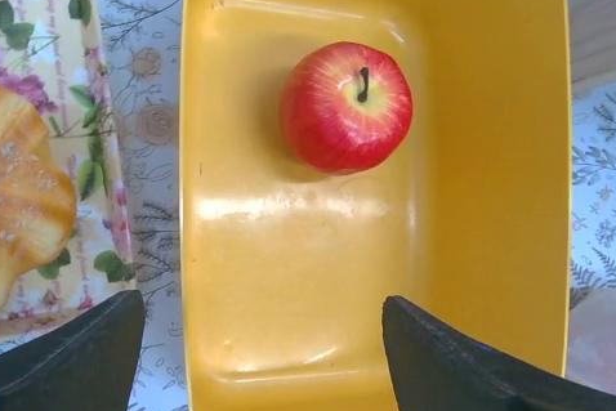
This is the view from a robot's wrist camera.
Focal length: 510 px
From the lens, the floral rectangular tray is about 12 inches away.
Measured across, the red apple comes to 3 inches.
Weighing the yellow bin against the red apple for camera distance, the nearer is the red apple.
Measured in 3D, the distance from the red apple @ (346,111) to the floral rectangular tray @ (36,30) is 7 inches.
